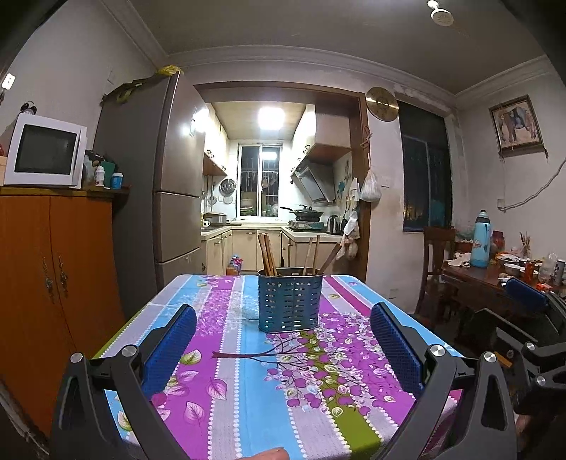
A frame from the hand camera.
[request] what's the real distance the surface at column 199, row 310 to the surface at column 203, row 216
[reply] 2.79 m
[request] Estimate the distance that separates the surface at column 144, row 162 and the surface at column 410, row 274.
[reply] 2.22 m
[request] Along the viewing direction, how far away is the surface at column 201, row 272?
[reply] 1.46 m
